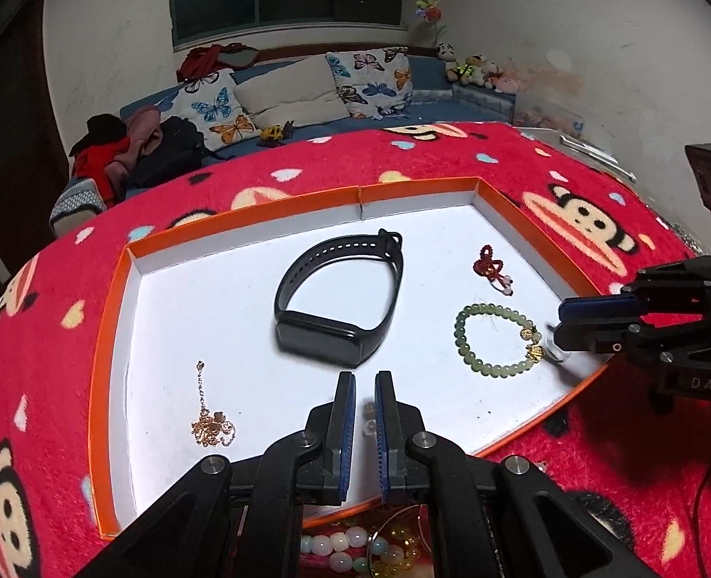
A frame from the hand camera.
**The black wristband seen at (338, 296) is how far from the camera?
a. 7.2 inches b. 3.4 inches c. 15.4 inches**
a.

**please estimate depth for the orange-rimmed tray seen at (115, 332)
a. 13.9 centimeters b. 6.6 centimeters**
a.

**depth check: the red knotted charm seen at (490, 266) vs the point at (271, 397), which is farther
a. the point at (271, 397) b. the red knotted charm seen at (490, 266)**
b.

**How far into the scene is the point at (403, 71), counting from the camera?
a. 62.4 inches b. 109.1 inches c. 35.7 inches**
a.

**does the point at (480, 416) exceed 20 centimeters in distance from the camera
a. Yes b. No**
b.

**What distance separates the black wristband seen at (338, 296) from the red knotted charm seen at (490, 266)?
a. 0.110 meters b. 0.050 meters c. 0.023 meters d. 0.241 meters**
a.

